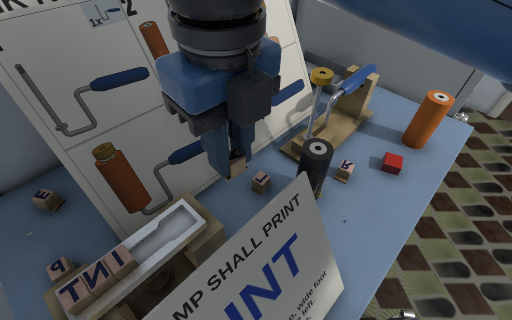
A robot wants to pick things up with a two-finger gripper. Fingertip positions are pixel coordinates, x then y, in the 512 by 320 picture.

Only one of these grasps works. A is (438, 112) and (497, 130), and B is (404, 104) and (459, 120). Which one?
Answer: B

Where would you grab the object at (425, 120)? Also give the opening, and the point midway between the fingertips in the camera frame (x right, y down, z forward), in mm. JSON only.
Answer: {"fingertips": [[412, 105], [451, 120]], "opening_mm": 61, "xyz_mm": [293, -79, 438]}

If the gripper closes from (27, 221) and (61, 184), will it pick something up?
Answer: Yes

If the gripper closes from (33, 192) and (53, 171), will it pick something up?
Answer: No

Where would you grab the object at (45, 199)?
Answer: [[39, 215], [60, 191]]

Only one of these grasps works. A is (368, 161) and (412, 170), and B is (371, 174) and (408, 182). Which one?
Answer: A

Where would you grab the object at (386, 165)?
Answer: [[374, 161], [406, 170]]

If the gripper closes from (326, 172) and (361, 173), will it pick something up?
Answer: No

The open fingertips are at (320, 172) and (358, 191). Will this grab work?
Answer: No

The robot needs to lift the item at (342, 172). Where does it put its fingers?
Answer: [[326, 165], [362, 182]]

